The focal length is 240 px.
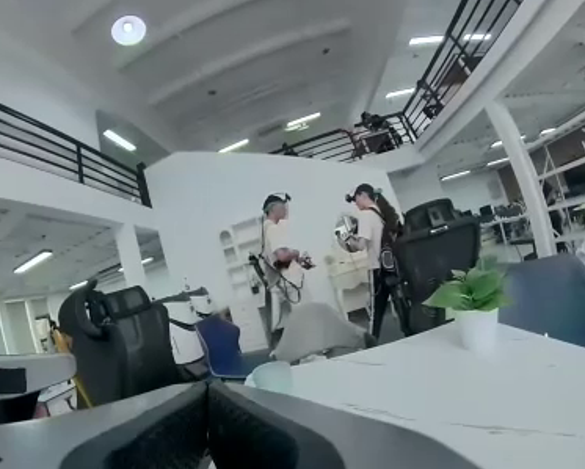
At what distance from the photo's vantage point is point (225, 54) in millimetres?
4613

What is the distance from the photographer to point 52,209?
1698 millimetres

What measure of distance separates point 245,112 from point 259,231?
4.725m

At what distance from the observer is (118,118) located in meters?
3.734

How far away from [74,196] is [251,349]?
3041 millimetres

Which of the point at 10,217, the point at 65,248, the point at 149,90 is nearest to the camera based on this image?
the point at 10,217

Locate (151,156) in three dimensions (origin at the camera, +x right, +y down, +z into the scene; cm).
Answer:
(-357.9, -223.0, 546.6)

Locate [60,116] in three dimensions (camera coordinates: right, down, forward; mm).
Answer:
(-3188, -1947, 2271)

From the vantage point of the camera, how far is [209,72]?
15.879 ft

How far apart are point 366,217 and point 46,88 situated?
452.8cm

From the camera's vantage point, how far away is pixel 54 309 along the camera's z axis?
441.9cm

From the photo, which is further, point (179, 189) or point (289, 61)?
point (289, 61)

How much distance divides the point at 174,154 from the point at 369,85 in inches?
199.29

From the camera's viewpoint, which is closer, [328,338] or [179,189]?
[328,338]

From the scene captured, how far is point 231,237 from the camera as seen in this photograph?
351.7 cm

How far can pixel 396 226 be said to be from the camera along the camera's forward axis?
1.980 metres

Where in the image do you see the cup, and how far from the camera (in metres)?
(273, 377), 0.406 metres

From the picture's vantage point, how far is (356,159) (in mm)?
5399
